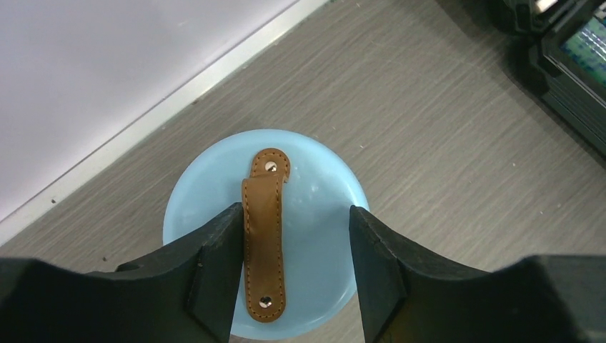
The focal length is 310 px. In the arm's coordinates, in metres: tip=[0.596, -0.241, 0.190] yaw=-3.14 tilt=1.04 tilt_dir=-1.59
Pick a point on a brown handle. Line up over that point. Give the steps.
Brown handle: pixel (263, 236)
Where the gripper would land: (297, 211)
Offset right in the image ≈ -0.016 m
Offset up in the image ≈ -0.013 m
Image right, in the arm's axes = (cos(yaw), sin(yaw)) = (cos(-3.14), sin(-3.14)) = (-1.000, -0.002)
Image up, in the arm's axes = (-sin(yaw), cos(yaw)) = (0.002, -1.000)
Move = offset right × image right + offset up × image up = -0.016 × (-1.000, -0.002) + (-0.013) × (0.002, -1.000) = (0.016, 0.013) m
Target = tip + move = (0.596, -0.241) + (0.016, 0.013) = (0.612, -0.228) m
Distance to move = √(0.016² + 0.013²) = 0.021 m
Lined up already (within 0.02 m)? 0.021 ≥ 0.02, so no
